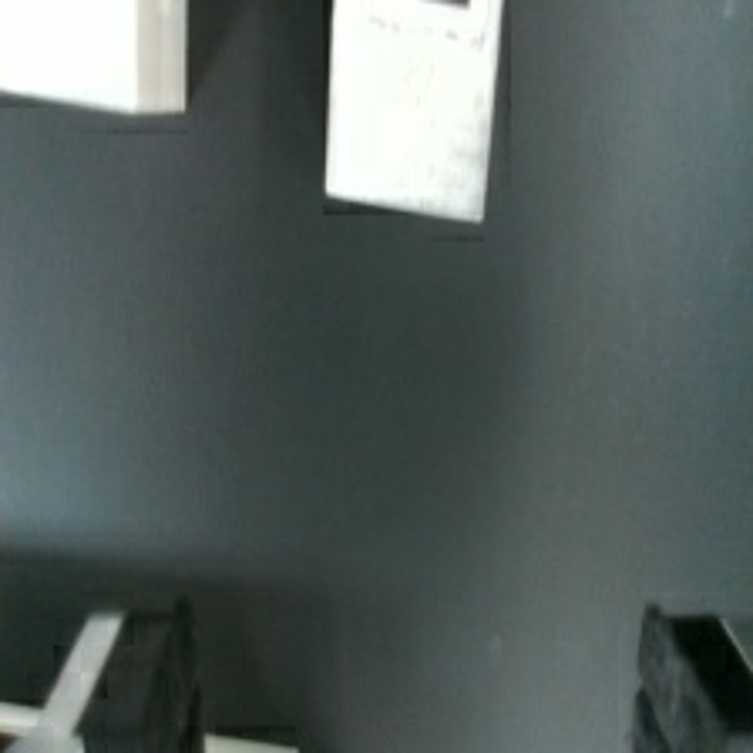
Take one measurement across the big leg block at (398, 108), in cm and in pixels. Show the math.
Real size ≈ 3.0 cm
Endpoints: (326, 105), (491, 112)
Size in pixels = √((491 − 326)² + (112 − 105)²) = 165 px
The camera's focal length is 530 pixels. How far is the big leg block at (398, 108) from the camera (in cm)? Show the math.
Distance from the camera = focal length × real size ÷ size in pixels = 530 × 3.0 ÷ 165 = 9.6 cm
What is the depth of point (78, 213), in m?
0.127
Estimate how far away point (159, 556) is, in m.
0.142
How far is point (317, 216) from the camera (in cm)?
13.0
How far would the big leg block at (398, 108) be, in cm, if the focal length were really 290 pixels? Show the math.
Distance from the camera = focal length × real size ÷ size in pixels = 290 × 3.0 ÷ 165 = 5.3 cm
